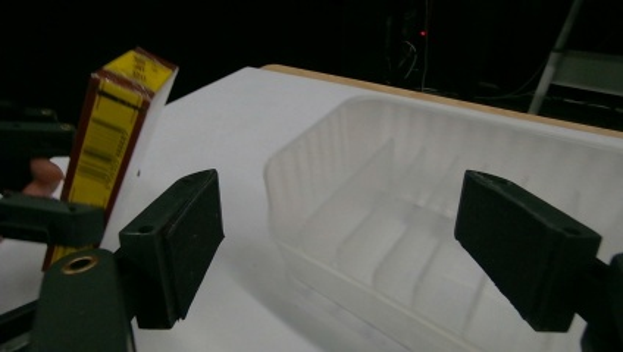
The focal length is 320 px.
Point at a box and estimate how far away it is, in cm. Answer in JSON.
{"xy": [110, 132], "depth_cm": 13.8}
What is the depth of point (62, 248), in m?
0.164
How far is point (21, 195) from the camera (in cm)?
14.5
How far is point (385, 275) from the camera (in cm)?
18.4
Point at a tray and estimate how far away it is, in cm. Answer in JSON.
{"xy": [441, 169], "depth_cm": 25.6}
